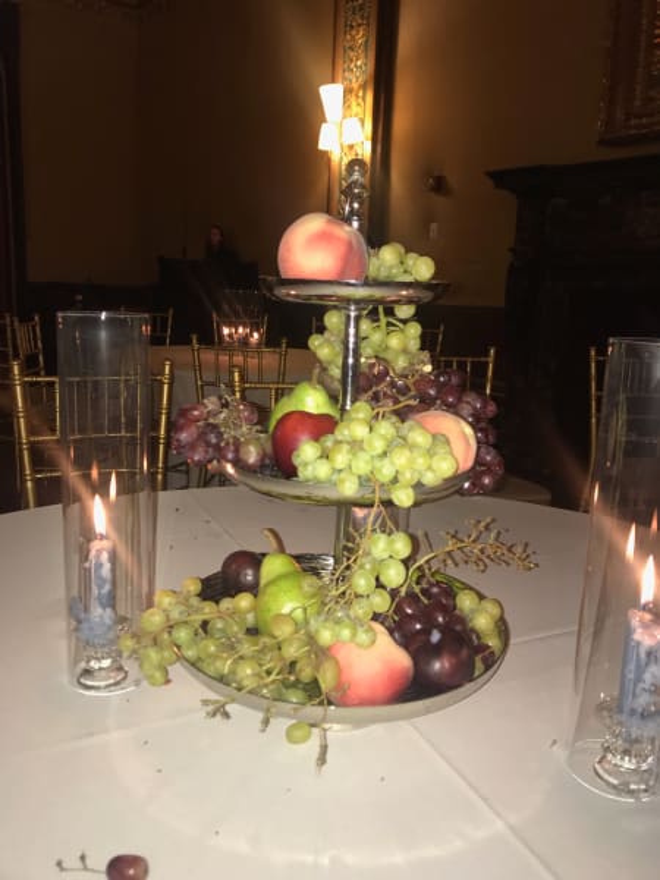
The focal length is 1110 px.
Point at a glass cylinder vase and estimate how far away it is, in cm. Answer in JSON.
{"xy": [104, 489], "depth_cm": 97.5}
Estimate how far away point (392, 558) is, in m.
0.902
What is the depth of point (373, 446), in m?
0.902
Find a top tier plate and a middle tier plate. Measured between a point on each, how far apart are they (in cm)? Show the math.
Top tier plate: pixel (354, 292), depth ≈ 94.2 cm
Middle tier plate: pixel (329, 489), depth ≈ 92.4 cm
Offset in the image plane ≈ 16.8 cm
Depth offset = 94.2 - 92.4 = 1.8 cm
Total distance = sqrt(offset in the image plane^2 + depth offset^2) = sqrt(16.8^2 + 1.8^2) = 16.9 cm
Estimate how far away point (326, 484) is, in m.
0.929
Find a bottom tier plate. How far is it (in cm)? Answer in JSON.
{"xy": [346, 713], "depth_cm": 82.8}
